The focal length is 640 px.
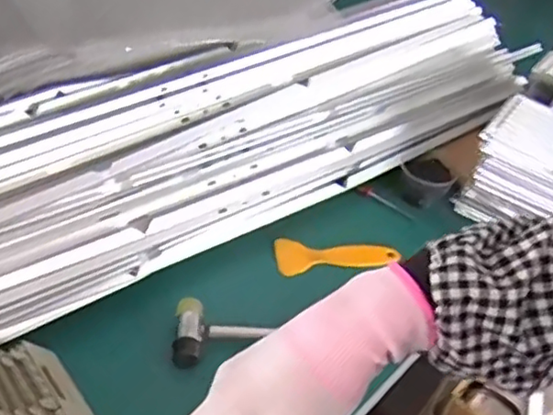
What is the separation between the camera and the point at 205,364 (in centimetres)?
56.0

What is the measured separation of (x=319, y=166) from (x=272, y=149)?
0.175 ft

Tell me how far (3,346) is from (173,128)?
0.27 metres

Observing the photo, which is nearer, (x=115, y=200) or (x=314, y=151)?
(x=115, y=200)

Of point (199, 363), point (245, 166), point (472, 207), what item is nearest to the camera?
point (199, 363)

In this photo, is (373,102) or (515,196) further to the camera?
(373,102)

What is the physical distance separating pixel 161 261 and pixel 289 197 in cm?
15.2

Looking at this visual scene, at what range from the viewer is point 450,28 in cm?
90.1

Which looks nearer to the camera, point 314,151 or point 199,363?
point 199,363

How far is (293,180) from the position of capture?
0.66m

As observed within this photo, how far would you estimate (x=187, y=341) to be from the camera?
558 millimetres

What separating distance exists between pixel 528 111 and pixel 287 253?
0.31 meters

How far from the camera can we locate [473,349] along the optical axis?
33.5 centimetres

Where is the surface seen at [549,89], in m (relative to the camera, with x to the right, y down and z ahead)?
(0.320, -0.138, 0.761)

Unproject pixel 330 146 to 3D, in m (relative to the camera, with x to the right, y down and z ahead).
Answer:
(0.060, -0.068, 0.720)

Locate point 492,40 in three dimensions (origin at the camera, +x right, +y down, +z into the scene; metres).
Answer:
(0.294, -0.227, 0.883)

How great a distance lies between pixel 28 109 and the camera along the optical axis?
1.971 ft

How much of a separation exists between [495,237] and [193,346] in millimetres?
290

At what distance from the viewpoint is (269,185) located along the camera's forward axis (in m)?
0.65

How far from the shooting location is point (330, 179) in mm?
694

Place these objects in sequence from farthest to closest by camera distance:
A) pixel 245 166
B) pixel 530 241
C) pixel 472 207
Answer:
pixel 472 207 → pixel 245 166 → pixel 530 241

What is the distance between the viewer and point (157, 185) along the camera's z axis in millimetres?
611

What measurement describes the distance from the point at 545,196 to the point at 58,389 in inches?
19.89
